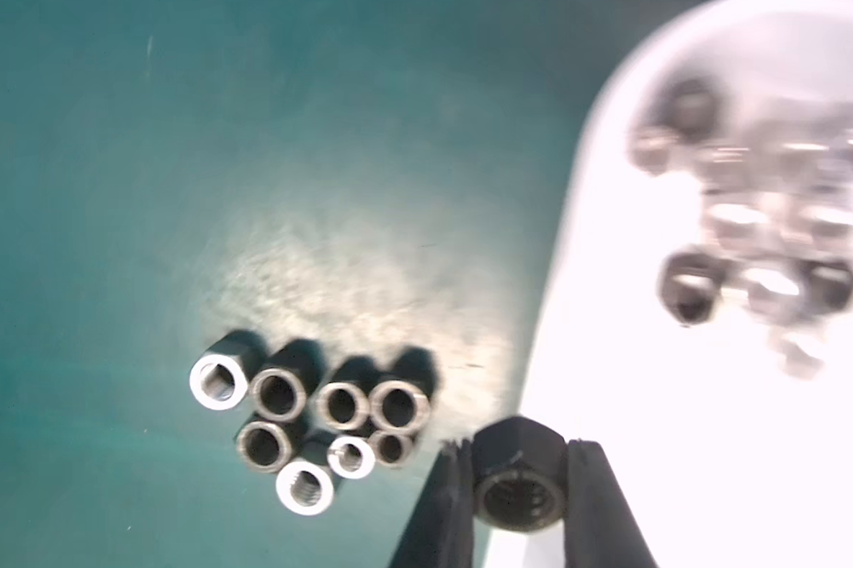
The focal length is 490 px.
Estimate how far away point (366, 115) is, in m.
0.195
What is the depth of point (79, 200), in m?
0.206
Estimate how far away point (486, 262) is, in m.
0.200
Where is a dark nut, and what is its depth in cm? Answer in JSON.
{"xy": [516, 449], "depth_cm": 8.3}
